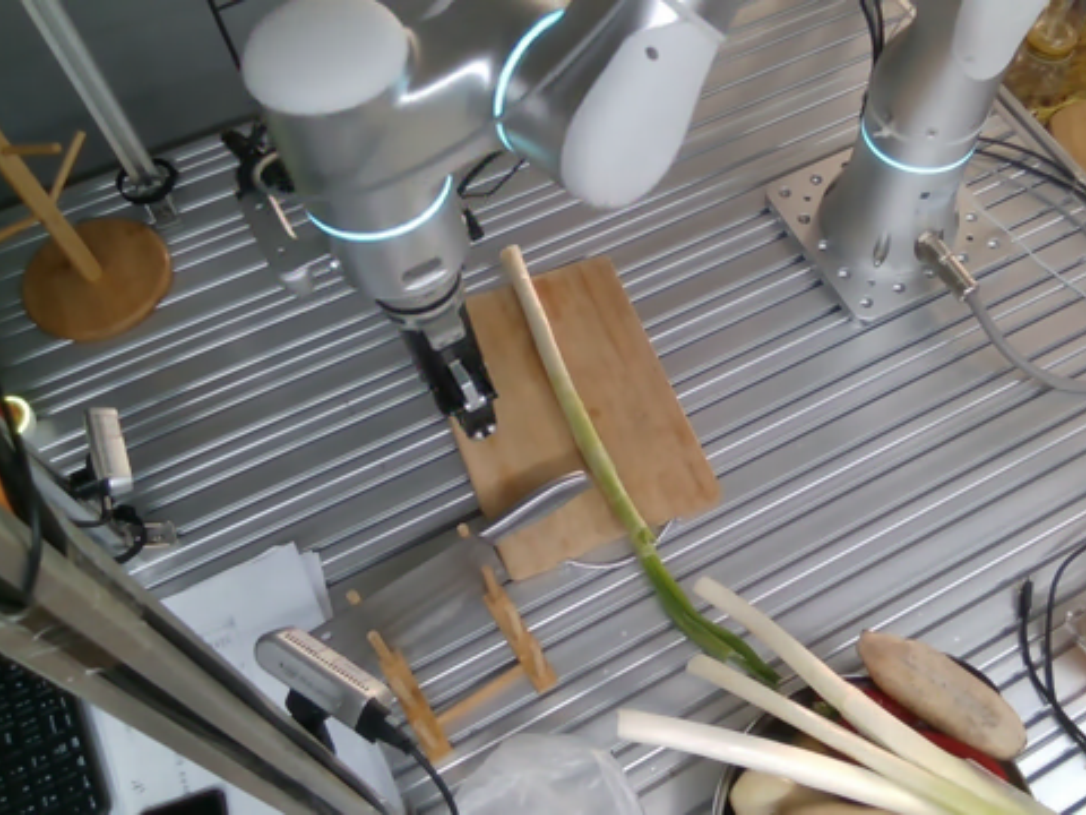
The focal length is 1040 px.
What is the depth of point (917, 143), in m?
1.056
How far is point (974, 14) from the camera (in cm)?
89.2
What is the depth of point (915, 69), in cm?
99.1
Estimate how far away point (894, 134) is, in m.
1.061
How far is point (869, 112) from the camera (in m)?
1.084
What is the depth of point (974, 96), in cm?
100.1
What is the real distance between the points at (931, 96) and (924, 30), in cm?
6.7
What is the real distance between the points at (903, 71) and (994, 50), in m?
0.089
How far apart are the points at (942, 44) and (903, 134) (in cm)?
11.9
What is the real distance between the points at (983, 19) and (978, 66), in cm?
7.2
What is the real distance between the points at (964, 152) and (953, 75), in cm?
12.6
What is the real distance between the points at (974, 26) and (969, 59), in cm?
5.0
